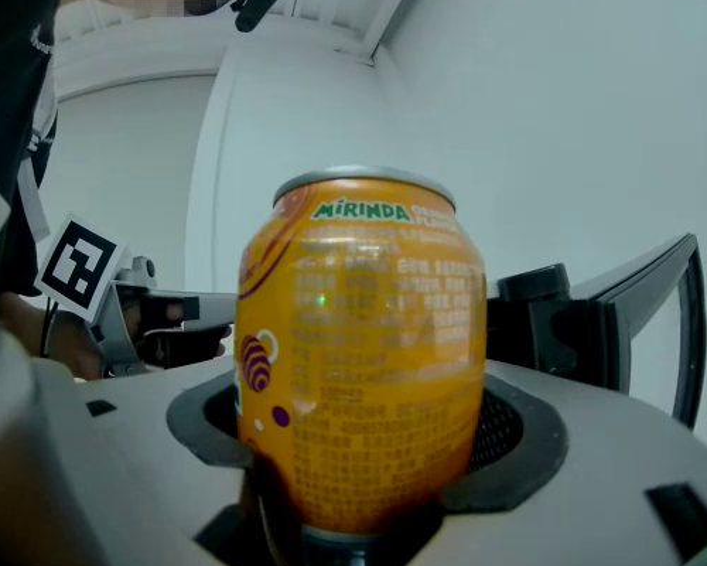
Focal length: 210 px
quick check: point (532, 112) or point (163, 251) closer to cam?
Point (532, 112).
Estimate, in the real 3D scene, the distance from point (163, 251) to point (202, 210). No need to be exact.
37cm.
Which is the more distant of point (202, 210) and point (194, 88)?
Point (194, 88).
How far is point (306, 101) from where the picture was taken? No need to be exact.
90cm.
